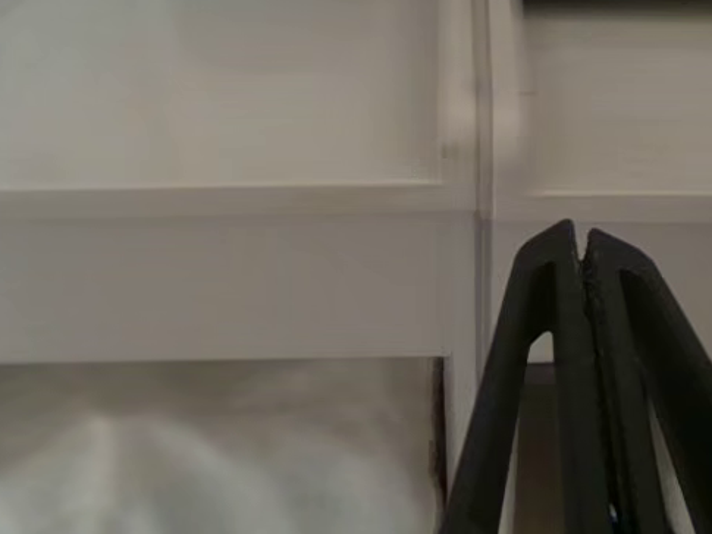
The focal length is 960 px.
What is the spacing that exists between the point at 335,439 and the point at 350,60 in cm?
31.3

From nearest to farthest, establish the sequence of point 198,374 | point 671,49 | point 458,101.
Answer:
point 458,101 < point 671,49 < point 198,374

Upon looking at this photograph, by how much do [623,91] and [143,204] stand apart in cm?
20.7

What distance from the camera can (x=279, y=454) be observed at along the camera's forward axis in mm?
668

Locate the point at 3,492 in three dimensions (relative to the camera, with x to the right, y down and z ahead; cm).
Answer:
(-23.3, 15.1, 67.4)

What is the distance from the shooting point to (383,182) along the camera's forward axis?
0.369 m

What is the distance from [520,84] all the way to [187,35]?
18.2cm

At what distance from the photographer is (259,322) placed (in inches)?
16.81

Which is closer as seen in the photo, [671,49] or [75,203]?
[75,203]

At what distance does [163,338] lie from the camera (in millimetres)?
437

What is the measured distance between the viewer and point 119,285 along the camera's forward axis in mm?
414

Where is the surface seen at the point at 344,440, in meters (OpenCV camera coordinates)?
(-0.007, 0.121, 0.673)

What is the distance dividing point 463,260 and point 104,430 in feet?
1.144

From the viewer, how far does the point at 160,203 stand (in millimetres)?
383

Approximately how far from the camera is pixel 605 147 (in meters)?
0.381

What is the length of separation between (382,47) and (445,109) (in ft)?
0.346

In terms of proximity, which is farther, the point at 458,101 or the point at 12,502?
the point at 12,502

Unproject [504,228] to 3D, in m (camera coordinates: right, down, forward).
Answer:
(0.058, -0.015, 0.370)

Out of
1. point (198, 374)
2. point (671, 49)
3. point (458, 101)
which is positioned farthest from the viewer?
point (198, 374)

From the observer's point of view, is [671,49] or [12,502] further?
[12,502]

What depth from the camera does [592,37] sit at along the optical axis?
1.470 feet

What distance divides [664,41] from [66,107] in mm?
270

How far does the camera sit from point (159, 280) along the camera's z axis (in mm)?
412
